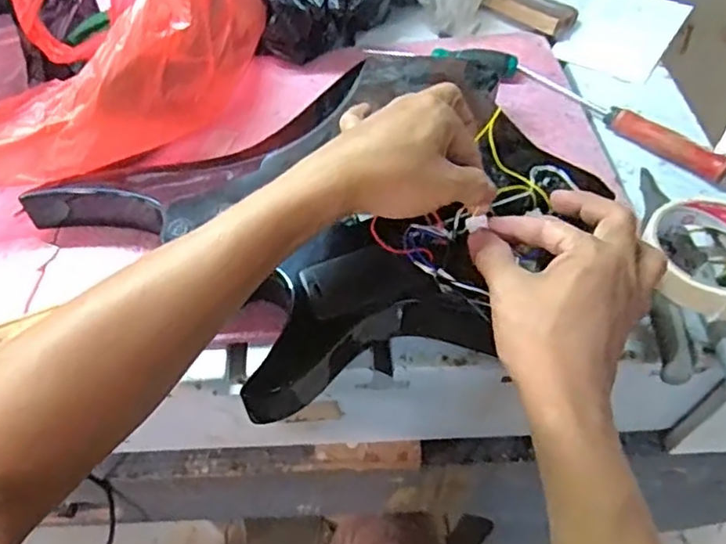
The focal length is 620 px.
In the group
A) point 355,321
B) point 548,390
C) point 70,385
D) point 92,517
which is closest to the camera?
point 70,385

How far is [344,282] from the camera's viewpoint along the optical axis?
0.402 metres

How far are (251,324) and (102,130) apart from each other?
19.2 centimetres

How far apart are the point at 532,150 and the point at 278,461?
0.337 metres

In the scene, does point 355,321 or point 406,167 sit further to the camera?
point 355,321

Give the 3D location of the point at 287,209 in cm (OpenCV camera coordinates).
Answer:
(-4.1, -3.3, 32.2)

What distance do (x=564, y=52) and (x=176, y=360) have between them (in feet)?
1.682

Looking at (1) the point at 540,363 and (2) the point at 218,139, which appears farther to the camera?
(2) the point at 218,139

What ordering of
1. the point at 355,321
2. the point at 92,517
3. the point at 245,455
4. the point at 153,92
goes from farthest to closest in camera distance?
the point at 92,517 → the point at 245,455 → the point at 153,92 → the point at 355,321

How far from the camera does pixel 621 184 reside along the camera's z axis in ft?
1.746

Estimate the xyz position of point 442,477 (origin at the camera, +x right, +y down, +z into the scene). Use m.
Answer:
(0.071, 0.188, 0.584)

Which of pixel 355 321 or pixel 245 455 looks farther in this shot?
pixel 245 455

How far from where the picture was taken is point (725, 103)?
140.2 centimetres

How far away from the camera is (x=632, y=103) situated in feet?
1.959

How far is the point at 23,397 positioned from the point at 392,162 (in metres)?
0.222

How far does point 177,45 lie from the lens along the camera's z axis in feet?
1.509

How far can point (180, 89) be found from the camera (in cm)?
49.1

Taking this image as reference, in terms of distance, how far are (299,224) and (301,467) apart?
0.962 ft

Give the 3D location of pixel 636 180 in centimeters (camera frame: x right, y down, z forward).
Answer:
(22.5, -7.7, 53.6)

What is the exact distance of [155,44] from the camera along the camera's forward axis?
0.448 meters

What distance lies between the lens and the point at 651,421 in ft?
1.819

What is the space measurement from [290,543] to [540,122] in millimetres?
942

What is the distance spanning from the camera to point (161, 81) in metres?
0.472
